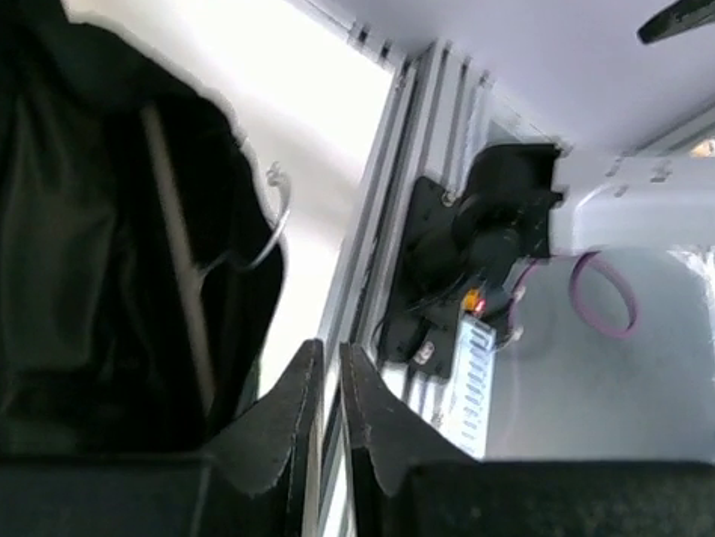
Question: Camera-to-point at [107, 269] range in centimeters? Number only.
Answer: 32.4

Question: Can you tell me which is farther away, the point at [237, 403] or the point at [610, 128]?
Answer: point at [610, 128]

Question: Between the point at [634, 5] and the point at [346, 533], what's closest to the camera?
Answer: point at [346, 533]

Question: Can you measure the point at [578, 80] to the point at [237, 403] in centimeters? Number only.
Answer: 61.0

